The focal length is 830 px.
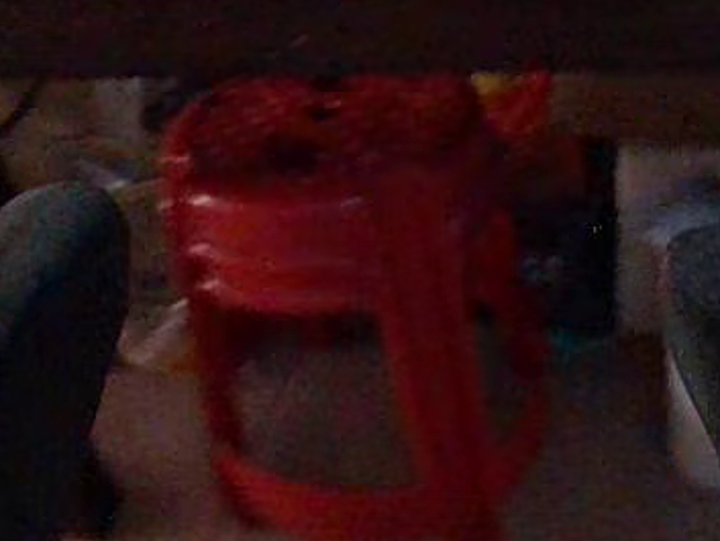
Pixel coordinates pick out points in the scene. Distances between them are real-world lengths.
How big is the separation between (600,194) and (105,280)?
3.130 ft

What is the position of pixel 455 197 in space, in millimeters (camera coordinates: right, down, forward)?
(74, -58, 647)

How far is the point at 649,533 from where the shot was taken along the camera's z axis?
0.894m

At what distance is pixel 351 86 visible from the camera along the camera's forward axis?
774 millimetres

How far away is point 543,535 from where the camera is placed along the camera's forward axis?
915 mm

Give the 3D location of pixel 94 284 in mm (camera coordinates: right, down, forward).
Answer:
(-29, 1, 88)

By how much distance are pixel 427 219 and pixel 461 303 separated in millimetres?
83

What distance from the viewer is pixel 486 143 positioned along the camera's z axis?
0.694 metres

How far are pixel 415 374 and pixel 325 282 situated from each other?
0.373ft

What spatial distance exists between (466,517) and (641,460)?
9.96 inches

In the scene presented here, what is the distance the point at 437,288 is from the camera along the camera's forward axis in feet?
2.154

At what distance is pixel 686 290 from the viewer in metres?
0.098

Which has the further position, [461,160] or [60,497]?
[461,160]

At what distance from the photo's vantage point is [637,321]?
106.8 centimetres

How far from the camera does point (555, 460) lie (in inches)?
38.45

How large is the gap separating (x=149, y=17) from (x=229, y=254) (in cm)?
32.6

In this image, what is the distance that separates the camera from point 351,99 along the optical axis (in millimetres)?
757

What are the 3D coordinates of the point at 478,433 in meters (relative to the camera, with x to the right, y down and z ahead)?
(0.104, 0.143, 0.751)

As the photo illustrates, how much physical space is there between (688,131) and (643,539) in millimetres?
430
